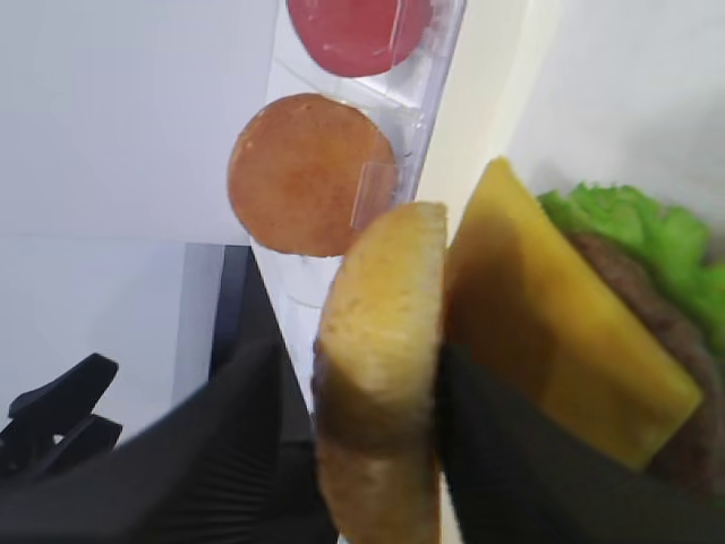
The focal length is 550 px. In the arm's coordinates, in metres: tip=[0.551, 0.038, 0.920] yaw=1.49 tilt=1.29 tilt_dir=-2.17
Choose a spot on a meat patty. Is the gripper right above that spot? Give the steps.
Meat patty: at (658, 316)
Spot straight below the gripper: (363, 368)
Offset right in the picture ≈ 0.027 m
Offset up in the picture ≈ 0.012 m
Picture right, in the arm's axes = (cos(yaw), sin(yaw)) = (cos(1.49), sin(1.49)) = (0.081, 0.997)
Picture up, in the arm's axes = (-sin(yaw), cos(yaw)) = (-0.997, 0.081)
Move = offset right × picture right + offset up × picture up = 0.027 × (0.081, 0.997) + 0.012 × (-0.997, 0.081) = (-0.010, 0.028) m
New position = tip + move = (0.551, 0.038) + (-0.010, 0.028) = (0.541, 0.066) m
Distance to move = √((-0.010)² + 0.028²) = 0.030 m
Lined up (within 0.02 m)? 0.030 ≥ 0.02, so no
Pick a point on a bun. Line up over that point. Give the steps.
Bun: at (378, 431)
Spot straight below the gripper: (363, 368)
Offset right in the picture ≈ 0.013 m
Offset up in the picture ≈ -0.011 m
Picture right, in the arm's axes = (cos(yaw), sin(yaw)) = (cos(1.49), sin(1.49)) = (0.081, 0.997)
Picture up, in the arm's axes = (-sin(yaw), cos(yaw)) = (-0.997, 0.081)
Move = offset right × picture right + offset up × picture up = 0.013 × (0.081, 0.997) + (-0.011) × (-0.997, 0.081) = (0.012, 0.012) m
New position = tip + move = (0.551, 0.038) + (0.012, 0.012) = (0.563, 0.050) m
Distance to move = √(0.012² + 0.012²) = 0.017 m
Already lined up (within 0.02 m)? 0.017 < 0.02, so yes
